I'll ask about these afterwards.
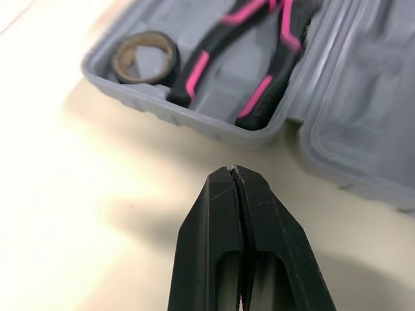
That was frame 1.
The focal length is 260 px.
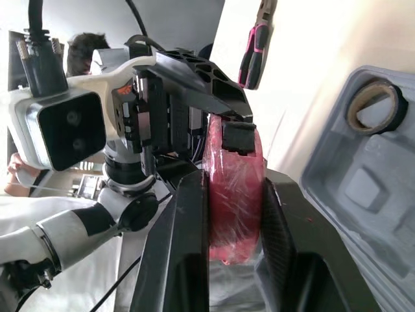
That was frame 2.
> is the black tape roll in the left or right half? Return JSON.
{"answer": "right"}
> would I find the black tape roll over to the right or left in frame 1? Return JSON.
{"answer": "left"}
